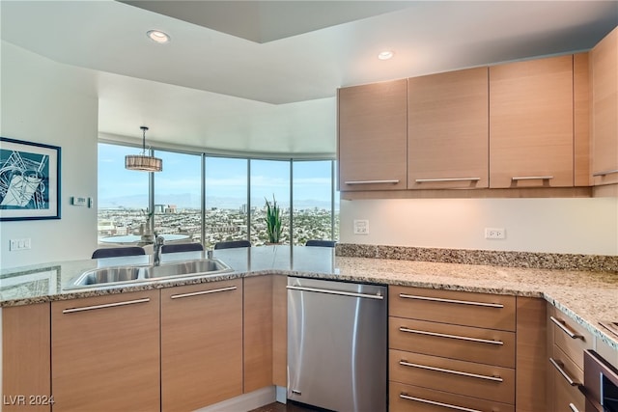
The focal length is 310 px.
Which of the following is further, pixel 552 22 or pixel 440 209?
pixel 440 209

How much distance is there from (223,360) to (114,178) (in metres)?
4.46

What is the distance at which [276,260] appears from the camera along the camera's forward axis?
2.36m

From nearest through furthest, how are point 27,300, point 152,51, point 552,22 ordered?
point 27,300 → point 552,22 → point 152,51

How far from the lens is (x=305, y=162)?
273 inches

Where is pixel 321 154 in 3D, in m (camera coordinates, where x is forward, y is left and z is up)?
(6.76, -0.26, 1.12)

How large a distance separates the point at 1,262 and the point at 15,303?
5.83 feet

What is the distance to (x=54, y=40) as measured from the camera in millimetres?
1805

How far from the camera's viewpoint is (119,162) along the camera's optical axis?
17.0ft

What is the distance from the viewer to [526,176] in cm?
179

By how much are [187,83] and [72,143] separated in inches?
68.7

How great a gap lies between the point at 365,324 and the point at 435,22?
1.69 meters

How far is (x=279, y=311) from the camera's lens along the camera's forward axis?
2.04 metres

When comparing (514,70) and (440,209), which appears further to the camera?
(440,209)

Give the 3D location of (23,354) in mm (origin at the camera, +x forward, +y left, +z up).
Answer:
(1355, 1253, -653)

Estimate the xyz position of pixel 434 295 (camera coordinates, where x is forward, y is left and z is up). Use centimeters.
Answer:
(166, -67, -48)

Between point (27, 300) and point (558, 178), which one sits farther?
point (558, 178)

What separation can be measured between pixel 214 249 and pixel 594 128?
9.70 ft

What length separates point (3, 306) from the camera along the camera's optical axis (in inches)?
51.6

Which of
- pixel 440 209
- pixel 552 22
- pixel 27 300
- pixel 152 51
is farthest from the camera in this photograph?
pixel 440 209

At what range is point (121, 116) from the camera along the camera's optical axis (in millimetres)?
4035

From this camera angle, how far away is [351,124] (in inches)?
87.5

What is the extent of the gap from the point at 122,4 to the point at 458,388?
256 cm
